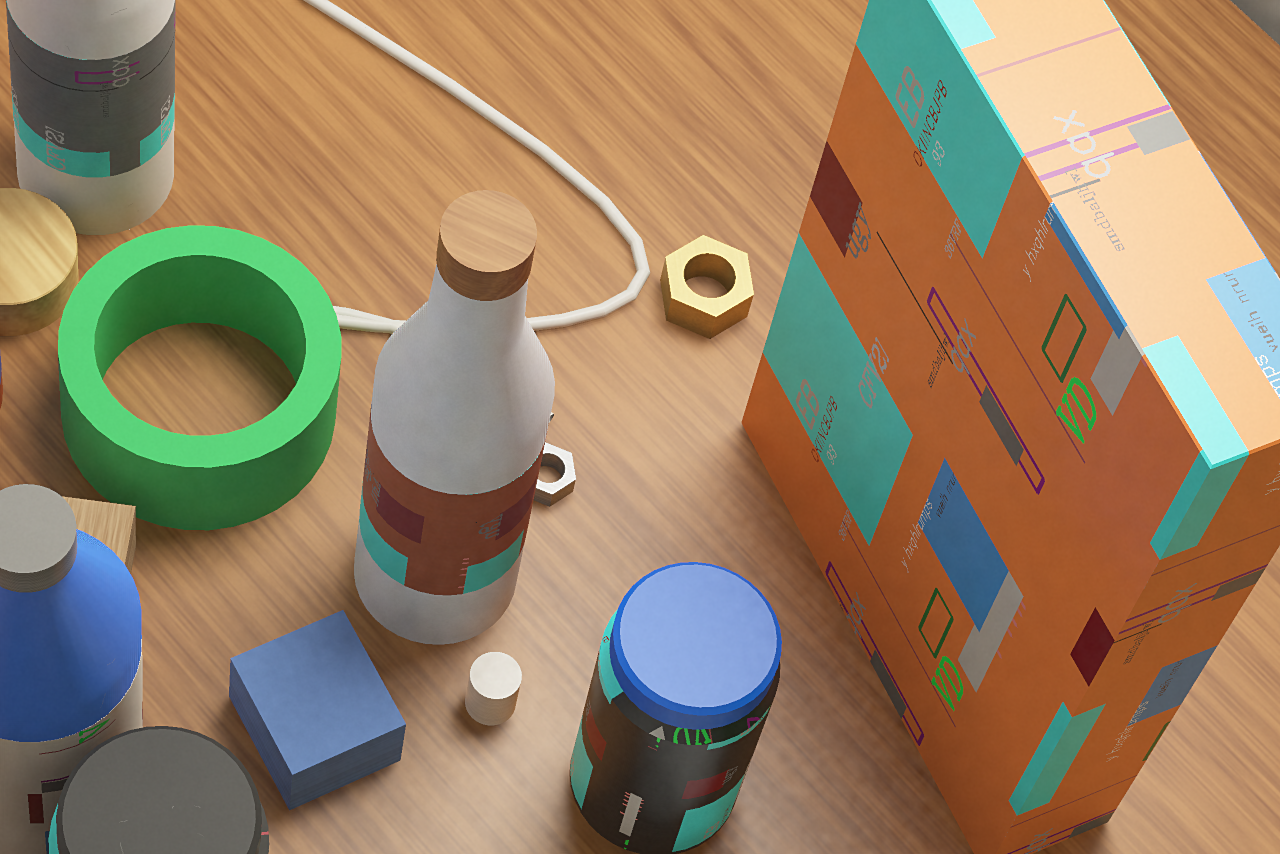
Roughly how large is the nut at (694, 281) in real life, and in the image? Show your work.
Real size ≈ 3.6 cm
Edges: (663, 268), (750, 305)
Apparent size = sqrt((750 - 663)^2 + (305 - 268)^2) = 95 px
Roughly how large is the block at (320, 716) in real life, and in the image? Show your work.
Real size ≈ 5.7 cm
Edges: (281, 637), (353, 781)
Apparent size = sqrt((353 - 281)^2 + (781 - 637)^2) = 161 px
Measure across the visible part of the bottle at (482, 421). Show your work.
Real size ≈ 5.8 cm
Edges: (372, 400), (546, 434)
Apparent size = sqrt((546 - 372)^2 + (434 - 400)^2) = 177 px
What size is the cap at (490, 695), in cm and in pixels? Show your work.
Real size ≈ 2.7 cm
Edges: (485, 724), (500, 652)
Apparent size = sqrt((500 - 485)^2 + (724 - 652)^2) = 74 px
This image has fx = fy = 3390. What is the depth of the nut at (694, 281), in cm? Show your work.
Distance = focal length * real size / apparent size = 3390 * 3.6 / 95 = 128.5 cm
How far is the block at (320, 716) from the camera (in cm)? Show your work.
Distance = focal length * real size / apparent size = 3390 * 5.7 / 161 = 120.0 cm
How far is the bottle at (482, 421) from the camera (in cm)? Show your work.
Distance = focal length * real size / apparent size = 3390 * 5.8 / 177 = 111.1 cm
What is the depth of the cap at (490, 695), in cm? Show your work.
Distance = focal length * real size / apparent size = 3390 * 2.7 / 74 = 123.7 cm
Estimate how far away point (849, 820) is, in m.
1.22
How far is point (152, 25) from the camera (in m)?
1.20
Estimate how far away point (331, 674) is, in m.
1.18
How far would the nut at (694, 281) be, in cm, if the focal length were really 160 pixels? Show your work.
Distance = focal length * real size / apparent size = 160 * 3.6 / 95 = 6.1 cm
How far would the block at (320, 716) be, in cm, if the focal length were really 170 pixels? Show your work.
Distance = focal length * real size / apparent size = 170 * 5.7 / 161 = 6.0 cm
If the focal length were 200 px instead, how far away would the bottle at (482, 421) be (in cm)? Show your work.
Distance = focal length * real size / apparent size = 200 * 5.8 / 177 = 6.6 cm
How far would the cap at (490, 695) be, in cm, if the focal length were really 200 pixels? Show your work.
Distance = focal length * real size / apparent size = 200 * 2.7 / 74 = 7.3 cm
